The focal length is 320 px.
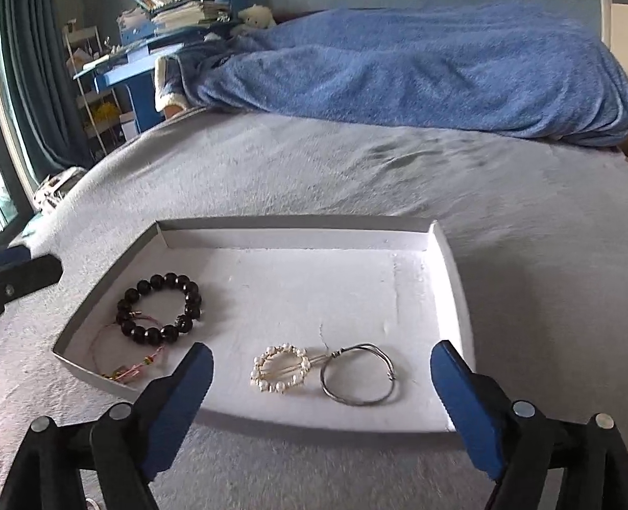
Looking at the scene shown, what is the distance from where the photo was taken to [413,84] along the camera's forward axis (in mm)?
646

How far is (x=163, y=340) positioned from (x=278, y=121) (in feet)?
2.120

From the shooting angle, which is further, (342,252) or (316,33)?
(316,33)

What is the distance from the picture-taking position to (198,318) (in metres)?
0.243

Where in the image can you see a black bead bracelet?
[160, 308]

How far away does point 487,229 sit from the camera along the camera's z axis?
12.08 inches

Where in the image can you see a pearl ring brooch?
[280, 369]

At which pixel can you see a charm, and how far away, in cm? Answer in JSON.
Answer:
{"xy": [129, 364], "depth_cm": 20.7}

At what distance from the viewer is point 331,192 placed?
391 mm

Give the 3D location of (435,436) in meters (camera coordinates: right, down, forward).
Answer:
(0.059, 0.088, 0.127)

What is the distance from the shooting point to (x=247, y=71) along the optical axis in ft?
2.517

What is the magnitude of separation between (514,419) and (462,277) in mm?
211

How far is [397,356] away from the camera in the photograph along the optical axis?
0.200 metres

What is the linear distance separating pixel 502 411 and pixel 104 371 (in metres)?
0.263

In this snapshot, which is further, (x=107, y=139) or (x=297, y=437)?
(x=107, y=139)

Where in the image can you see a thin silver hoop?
[357,381]

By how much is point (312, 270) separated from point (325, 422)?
5.54 inches

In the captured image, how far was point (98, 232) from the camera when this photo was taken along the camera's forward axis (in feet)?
1.265

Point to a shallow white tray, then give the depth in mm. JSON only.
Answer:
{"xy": [451, 267], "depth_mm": 216}

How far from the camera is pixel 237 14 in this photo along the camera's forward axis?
3.815 ft

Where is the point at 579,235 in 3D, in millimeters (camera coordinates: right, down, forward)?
(323, -27, 282)

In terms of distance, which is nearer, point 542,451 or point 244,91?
point 542,451
